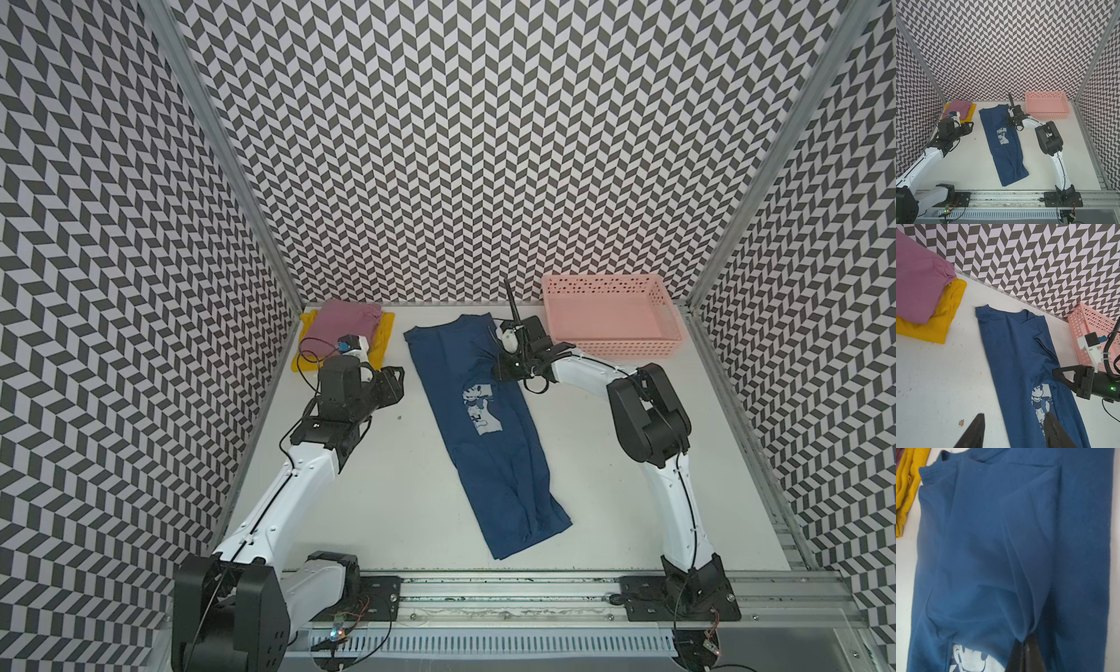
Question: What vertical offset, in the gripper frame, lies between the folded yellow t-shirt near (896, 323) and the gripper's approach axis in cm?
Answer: up by 1.1

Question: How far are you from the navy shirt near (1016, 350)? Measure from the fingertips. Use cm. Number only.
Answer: 26.6

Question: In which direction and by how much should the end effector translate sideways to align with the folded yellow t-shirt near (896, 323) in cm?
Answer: left by 20.7

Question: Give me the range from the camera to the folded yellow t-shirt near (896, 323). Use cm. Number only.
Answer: 23.7

